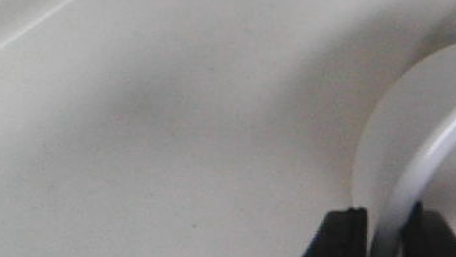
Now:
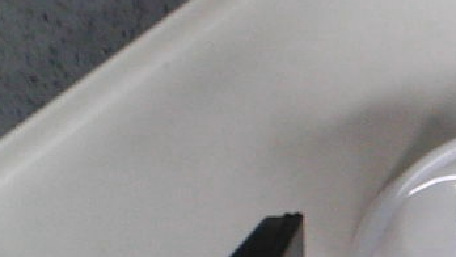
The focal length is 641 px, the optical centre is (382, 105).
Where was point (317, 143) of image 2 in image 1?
[321, 70]
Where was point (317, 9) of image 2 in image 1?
out of view
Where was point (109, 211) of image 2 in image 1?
[61, 144]
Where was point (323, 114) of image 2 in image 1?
[329, 35]
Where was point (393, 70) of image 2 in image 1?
out of view
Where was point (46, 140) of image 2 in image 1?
out of view
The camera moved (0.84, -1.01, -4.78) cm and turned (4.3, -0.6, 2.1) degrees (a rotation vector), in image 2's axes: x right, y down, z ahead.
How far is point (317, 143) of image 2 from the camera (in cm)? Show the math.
Same point in image 1: (321, 70)
Lens distortion: small
With the camera's turn undone = (321, 70) rotated by (-4.3, 0.6, -2.1) degrees = (327, 120)
Disparity in y = 120 − 143 = -23 px
Pixels from centre = 120 − 105 = 15 px
Depth = (focal length × move down − pixels from centre × move ahead) / disparity = (641 × (-1.01) − 15 × (-4.78)) / (-23) = (-647.41 − (-71.7)) / (-23) = -575.71 / (-23) = 25.0 cm
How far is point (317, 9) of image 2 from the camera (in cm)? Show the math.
Same point in image 1: out of view, so can't triangulate
Depth ≈ 26.0 cm
